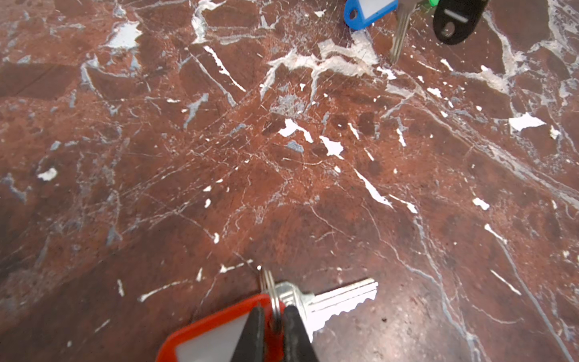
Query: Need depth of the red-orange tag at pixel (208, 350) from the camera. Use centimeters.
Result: Close to 9.3 cm.
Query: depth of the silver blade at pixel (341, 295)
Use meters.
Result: About 0.115 m.
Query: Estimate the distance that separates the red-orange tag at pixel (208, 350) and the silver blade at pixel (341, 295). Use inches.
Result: The distance is about 2.1 in.
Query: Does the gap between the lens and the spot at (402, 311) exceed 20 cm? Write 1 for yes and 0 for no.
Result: 0
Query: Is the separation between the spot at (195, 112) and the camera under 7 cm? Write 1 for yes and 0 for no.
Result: 0
